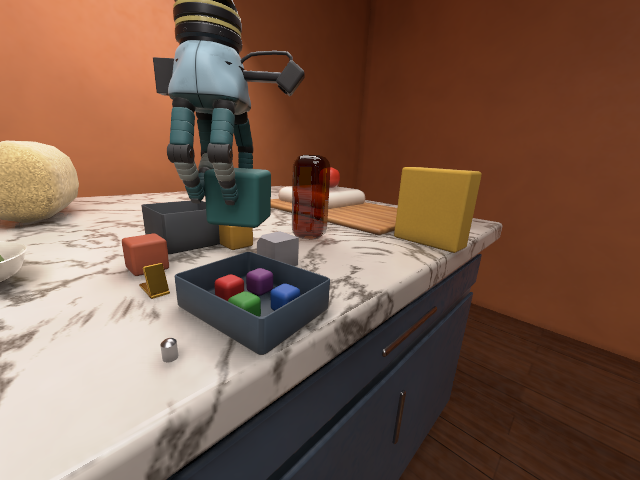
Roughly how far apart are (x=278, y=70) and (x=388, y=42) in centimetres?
114.6

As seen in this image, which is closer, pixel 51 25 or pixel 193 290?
pixel 193 290

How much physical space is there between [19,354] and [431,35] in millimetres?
2881

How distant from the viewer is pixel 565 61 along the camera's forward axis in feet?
5.760

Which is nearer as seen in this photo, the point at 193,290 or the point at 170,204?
the point at 193,290

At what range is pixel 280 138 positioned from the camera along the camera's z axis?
2.173 m

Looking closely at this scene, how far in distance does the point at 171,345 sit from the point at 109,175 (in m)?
1.549

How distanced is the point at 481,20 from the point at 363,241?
7.359ft

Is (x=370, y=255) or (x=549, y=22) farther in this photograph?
(x=549, y=22)

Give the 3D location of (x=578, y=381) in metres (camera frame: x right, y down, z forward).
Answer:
(1.450, 0.794, 1.586)

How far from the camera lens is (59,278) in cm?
48.2

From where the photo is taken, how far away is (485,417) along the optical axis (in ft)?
4.379

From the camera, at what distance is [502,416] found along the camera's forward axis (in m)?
1.344

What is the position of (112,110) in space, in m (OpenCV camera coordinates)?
(-1.034, -0.645, 1.409)

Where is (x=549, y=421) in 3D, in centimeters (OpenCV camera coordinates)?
(107.9, 85.4, 133.0)

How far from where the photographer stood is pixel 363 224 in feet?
2.885

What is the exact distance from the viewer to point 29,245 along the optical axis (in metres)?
0.627

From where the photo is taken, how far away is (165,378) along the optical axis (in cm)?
28.4

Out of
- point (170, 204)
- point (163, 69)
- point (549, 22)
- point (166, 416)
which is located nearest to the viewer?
point (166, 416)

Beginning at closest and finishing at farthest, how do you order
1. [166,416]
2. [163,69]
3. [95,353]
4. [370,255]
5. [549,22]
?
[166,416], [163,69], [95,353], [370,255], [549,22]

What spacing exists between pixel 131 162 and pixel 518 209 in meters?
2.523

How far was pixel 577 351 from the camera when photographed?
6.044ft

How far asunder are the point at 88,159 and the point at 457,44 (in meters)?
2.542
